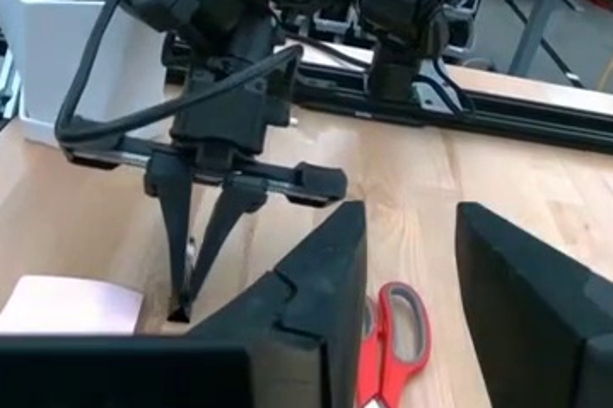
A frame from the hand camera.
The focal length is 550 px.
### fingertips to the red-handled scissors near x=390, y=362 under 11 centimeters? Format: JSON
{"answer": false}

